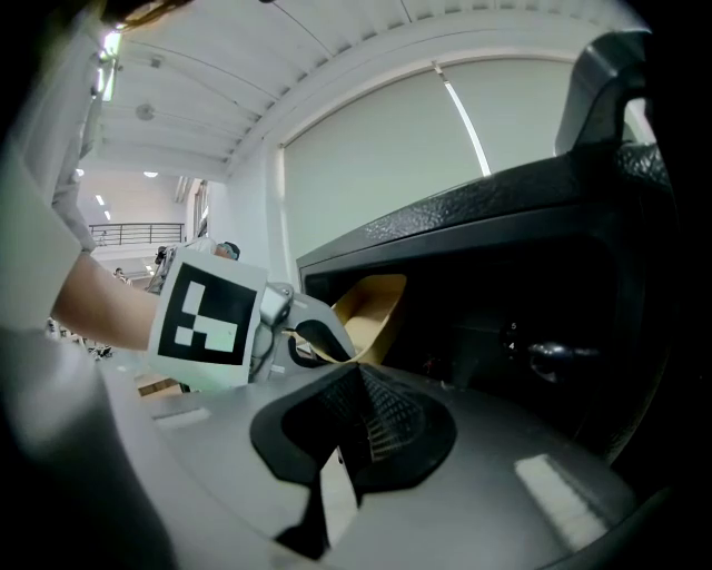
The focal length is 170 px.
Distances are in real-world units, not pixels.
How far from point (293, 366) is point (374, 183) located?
1.241 m

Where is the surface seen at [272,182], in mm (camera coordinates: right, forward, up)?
(-867, 1444, 999)

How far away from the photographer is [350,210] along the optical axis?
1215 millimetres

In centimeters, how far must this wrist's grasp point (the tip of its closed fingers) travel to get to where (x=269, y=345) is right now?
6.4

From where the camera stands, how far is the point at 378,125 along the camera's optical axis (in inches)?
39.12

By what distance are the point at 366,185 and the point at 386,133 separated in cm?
43.5

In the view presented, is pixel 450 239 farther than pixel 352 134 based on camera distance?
No

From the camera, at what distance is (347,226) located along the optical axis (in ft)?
4.088

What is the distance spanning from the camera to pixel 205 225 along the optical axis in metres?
3.369

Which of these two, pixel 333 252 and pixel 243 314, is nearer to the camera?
pixel 243 314

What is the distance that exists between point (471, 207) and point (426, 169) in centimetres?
113.5

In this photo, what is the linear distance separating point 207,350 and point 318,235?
4.629 ft

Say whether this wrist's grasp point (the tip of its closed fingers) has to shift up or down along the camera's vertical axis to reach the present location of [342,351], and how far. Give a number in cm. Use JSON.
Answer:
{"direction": "down", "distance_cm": 2.1}

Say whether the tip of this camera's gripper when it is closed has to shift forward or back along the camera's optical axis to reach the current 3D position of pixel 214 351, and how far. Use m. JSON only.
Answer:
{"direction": "back", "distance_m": 0.026}

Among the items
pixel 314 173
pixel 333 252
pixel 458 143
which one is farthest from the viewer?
pixel 314 173

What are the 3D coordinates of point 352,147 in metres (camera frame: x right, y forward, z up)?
(-0.046, 1.128, 1.061)

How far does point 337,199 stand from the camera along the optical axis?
125.8 cm

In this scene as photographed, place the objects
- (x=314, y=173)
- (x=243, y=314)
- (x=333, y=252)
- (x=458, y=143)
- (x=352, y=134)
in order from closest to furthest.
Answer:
(x=243, y=314) < (x=333, y=252) < (x=458, y=143) < (x=352, y=134) < (x=314, y=173)

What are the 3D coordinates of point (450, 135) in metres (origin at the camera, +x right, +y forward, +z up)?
(0.587, 0.788, 0.930)

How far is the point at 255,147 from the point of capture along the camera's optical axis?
1.475m

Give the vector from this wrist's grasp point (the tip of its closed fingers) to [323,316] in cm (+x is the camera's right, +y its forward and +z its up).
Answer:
(-2.7, 5.5, 1.8)

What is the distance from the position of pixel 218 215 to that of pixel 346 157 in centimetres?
238.6

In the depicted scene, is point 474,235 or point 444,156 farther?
point 444,156

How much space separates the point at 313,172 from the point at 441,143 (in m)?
1.077

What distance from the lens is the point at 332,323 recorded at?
0.166 meters

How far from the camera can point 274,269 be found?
58.34 inches

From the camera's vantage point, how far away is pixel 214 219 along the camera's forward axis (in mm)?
2303
